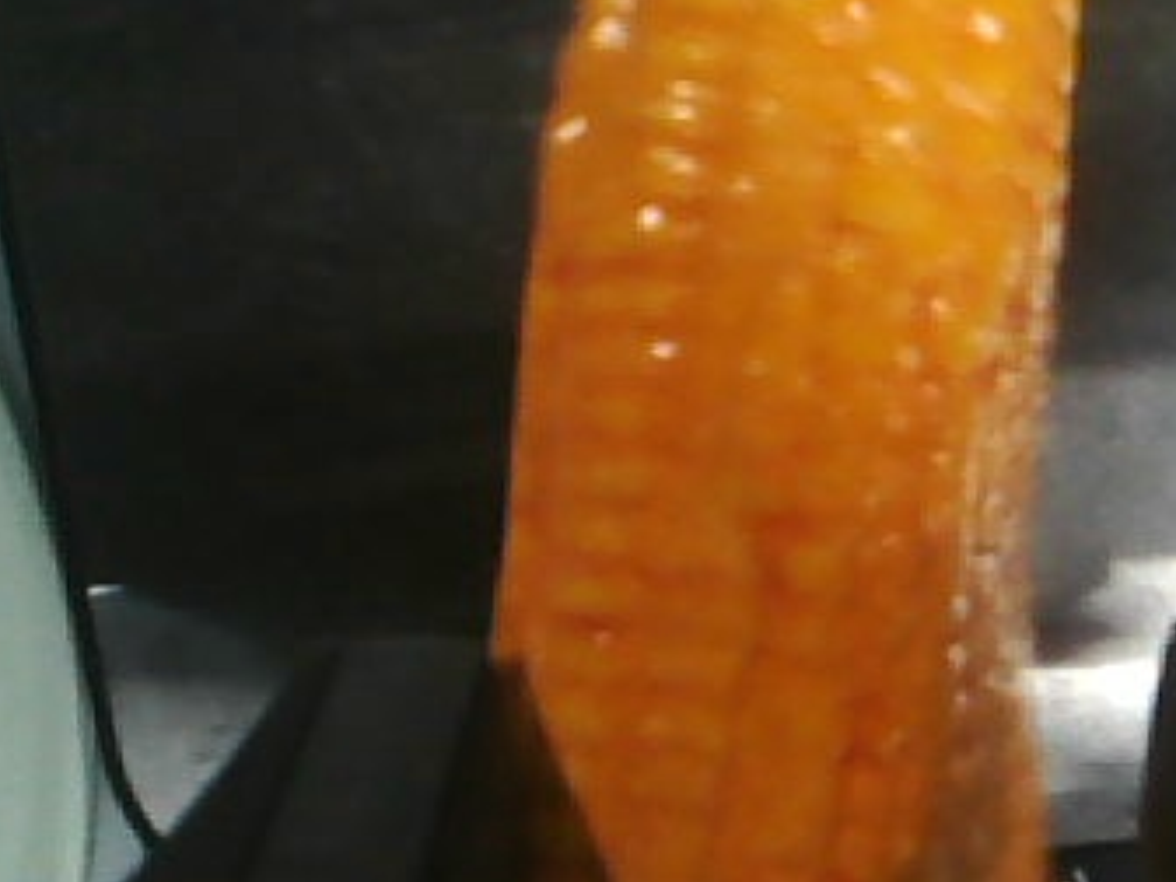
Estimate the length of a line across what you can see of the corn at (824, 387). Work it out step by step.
Real size ~ 3.7 cm
Endpoints: (519, 369), (1040, 400)
Apparent size = sqrt((1040 - 519)**2 + (400 - 369)**2) = 522 px
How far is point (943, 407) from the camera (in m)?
0.11
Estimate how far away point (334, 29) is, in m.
0.16
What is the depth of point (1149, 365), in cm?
15.3
